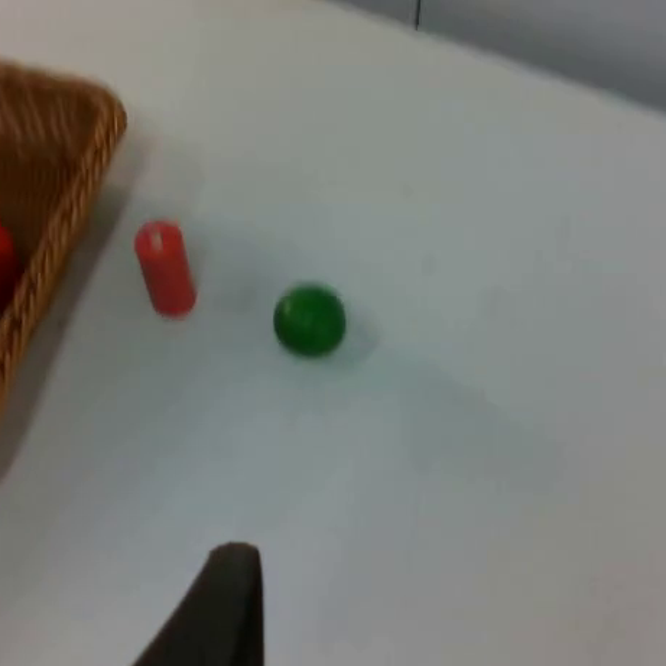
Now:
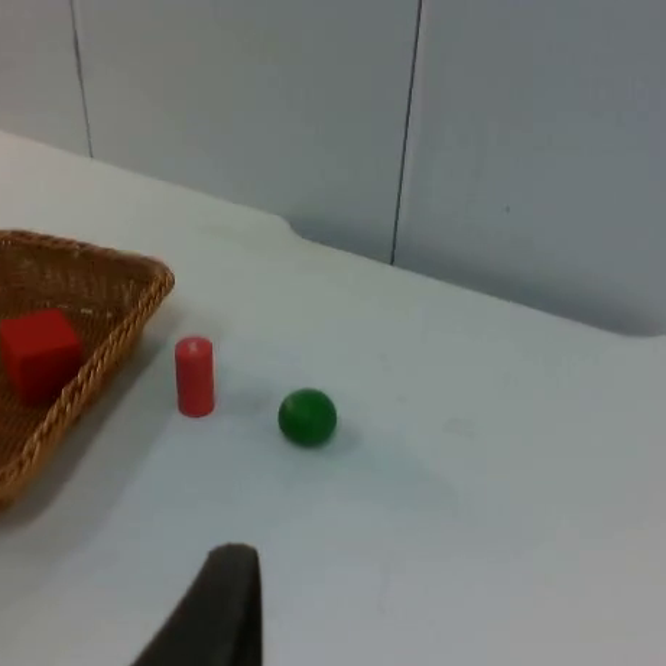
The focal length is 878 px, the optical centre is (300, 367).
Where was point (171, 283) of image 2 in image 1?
[121, 125]
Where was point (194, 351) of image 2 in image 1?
[158, 247]
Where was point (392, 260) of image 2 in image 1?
[417, 21]
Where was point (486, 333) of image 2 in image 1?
[538, 148]
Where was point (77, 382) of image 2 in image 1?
[14, 315]
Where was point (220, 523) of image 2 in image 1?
[211, 475]
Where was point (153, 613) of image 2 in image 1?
[141, 607]
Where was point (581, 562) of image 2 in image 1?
[643, 507]
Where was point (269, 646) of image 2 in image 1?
[275, 646]
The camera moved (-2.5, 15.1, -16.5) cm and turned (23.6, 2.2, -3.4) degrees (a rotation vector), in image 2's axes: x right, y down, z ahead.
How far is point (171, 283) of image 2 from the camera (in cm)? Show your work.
Same point in image 1: (121, 125)
Lens distortion: small
With the camera's turn undone = (121, 125) rotated by (-23.6, -2.2, 3.4) degrees = (95, 482)
Shift in y = 482 − 283 = 199 px
Pixels from centre = 482 − 367 = 115 px
Depth = (focal length × move down − pixels from centre × move ahead) ÷ shift = (878 × 15.1 − 115 × (-16.5)) ÷ 199 = (13257.8 − (-1897.5)) ÷ 199 = 15155.3 ÷ 199 = 76.2 cm
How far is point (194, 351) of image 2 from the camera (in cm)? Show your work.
Same point in image 1: (158, 247)
Lens distortion: small
With the camera's turn undone = (158, 247) rotated by (-23.6, -2.2, 3.4) degrees = (115, 606)
Shift in y = 606 − 351 = 255 px
Pixels from centre = 606 − 367 = 239 px
Depth = (focal length × move down − pixels from centre × move ahead) ÷ shift = (878 × 15.1 − 239 × (-16.5)) ÷ 255 = (13257.8 − (-3943.5)) ÷ 255 = 17201.3 ÷ 255 = 67.5 cm
